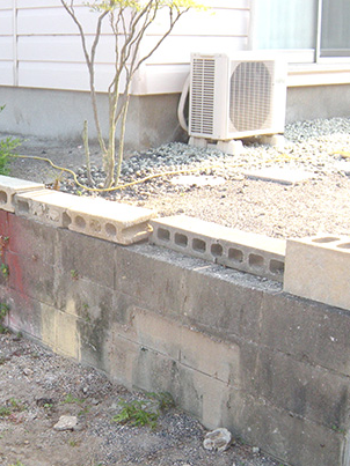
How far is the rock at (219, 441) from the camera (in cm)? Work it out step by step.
Opposite edges: (203, 439), (231, 439)
Actual size ≈ 10.4 cm
Size in the image = 231 - 203 = 28 px
Focal length ≈ 830 px
Distance = focal length · actual size / size in the image = 830 · 10.4 / 28 = 308.3 cm
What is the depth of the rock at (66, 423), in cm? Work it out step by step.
Opposite edges: (53, 425), (77, 425)
Actual size ≈ 9.1 cm
Size in the image = 77 - 53 = 24 px
Distance = focal length · actual size / size in the image = 830 · 9.1 / 24 = 314.7 cm
